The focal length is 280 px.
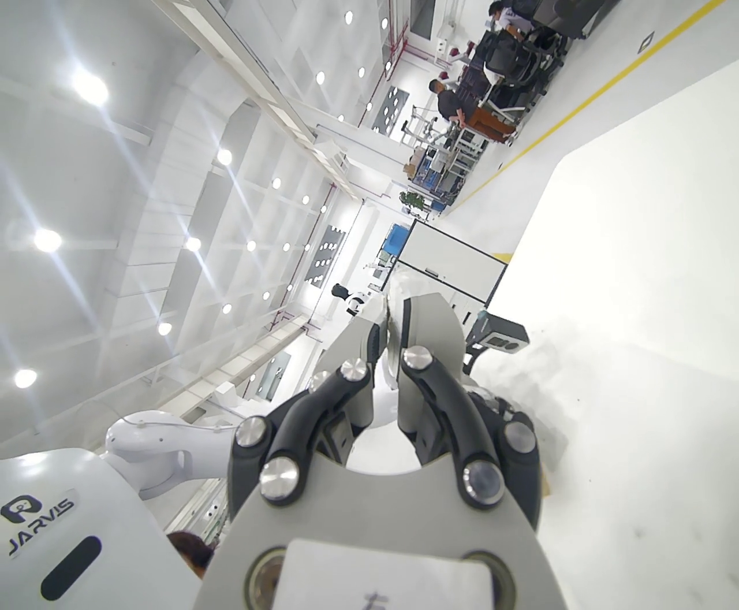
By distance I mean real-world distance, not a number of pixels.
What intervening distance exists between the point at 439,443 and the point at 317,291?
7033mm

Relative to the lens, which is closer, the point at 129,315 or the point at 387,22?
the point at 129,315

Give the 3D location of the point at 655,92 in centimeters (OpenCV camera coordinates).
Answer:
(161.5, -115.5, 148.1)

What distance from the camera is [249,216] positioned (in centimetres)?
485.6

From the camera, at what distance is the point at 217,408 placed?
15.876ft

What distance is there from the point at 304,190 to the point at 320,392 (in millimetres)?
6758

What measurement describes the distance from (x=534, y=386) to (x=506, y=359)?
0.309 feet

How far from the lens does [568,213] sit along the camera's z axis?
0.473 meters

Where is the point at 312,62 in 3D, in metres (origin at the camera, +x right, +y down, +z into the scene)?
(-1.119, -3.877, 4.539)

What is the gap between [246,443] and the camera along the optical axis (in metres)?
0.068

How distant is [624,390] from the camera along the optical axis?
249mm

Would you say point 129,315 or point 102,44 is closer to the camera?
point 102,44

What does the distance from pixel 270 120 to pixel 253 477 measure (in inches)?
214.37

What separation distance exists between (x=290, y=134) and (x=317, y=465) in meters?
5.759

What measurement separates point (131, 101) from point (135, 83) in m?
0.177

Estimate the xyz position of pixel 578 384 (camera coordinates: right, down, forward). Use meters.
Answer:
(0.226, 0.106, 0.306)

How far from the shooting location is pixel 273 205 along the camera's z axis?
17.701 ft

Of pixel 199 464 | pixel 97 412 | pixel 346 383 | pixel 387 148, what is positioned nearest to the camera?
pixel 346 383

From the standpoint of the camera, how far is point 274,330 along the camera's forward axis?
6.849 meters

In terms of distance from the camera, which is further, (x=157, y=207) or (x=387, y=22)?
(x=387, y=22)

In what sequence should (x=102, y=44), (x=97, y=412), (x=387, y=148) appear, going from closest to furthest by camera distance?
(x=102, y=44) → (x=97, y=412) → (x=387, y=148)

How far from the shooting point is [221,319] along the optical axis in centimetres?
525.8

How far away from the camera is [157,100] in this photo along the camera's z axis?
271.9cm
